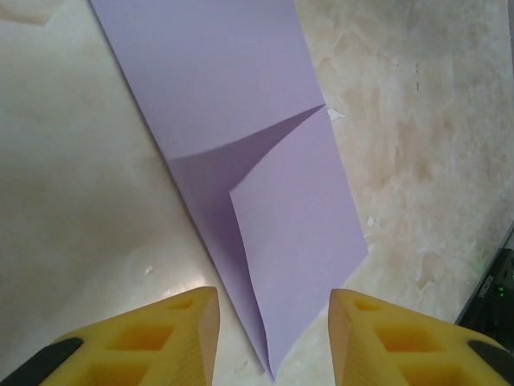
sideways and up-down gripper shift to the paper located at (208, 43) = left: 3 centimetres and up: 6 centimetres
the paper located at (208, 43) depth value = 13 centimetres
